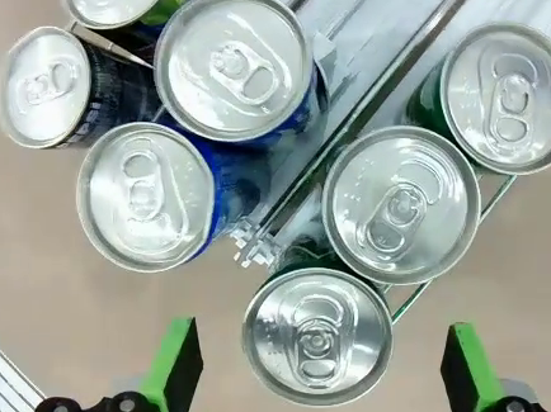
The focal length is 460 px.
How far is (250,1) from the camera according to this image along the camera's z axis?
142 millimetres

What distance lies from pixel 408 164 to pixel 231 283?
0.611 feet

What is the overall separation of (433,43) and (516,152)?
0.500 ft

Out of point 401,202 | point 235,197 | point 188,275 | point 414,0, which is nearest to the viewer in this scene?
point 401,202

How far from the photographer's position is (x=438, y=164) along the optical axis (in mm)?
139

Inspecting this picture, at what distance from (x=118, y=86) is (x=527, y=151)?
16.7 cm

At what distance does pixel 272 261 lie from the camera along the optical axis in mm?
289

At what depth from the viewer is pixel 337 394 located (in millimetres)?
152

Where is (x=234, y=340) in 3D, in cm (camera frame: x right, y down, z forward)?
(-2.9, 9.2, 30.3)

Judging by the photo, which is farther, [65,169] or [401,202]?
[65,169]

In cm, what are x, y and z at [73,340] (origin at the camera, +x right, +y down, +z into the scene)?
(-15.9, 10.4, 32.2)

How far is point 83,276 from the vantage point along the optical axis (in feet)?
1.033

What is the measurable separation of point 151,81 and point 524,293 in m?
0.268

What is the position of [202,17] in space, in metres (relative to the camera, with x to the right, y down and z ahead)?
(-0.025, -0.064, 0.145)

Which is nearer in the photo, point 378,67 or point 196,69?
point 196,69

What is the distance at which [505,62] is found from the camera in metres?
0.133

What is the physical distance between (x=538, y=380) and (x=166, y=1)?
0.334m

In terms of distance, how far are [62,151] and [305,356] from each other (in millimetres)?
245

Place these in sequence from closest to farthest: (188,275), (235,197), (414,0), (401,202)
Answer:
(401,202)
(235,197)
(414,0)
(188,275)

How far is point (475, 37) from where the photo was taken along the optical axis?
135 millimetres

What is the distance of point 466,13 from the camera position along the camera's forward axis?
0.838 feet

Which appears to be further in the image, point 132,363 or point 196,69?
point 132,363

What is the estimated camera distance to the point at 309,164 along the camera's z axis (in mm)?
281
